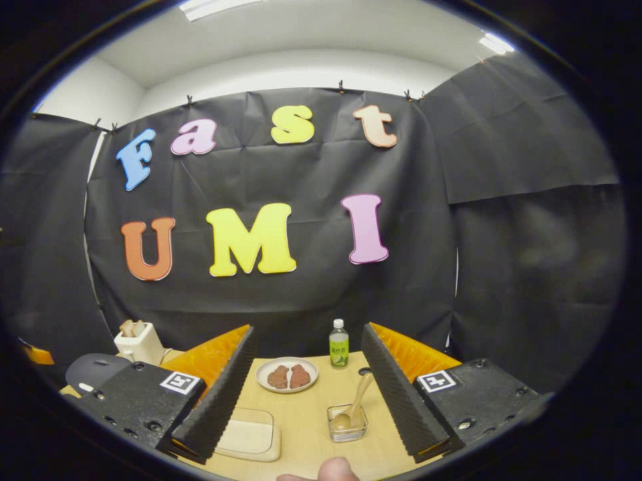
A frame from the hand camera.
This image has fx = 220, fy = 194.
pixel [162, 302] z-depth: 0.720 metres
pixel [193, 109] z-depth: 0.790 metres
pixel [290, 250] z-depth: 0.841 metres
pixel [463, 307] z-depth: 0.806 metres
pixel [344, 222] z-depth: 0.862 metres
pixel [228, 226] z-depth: 0.814 metres
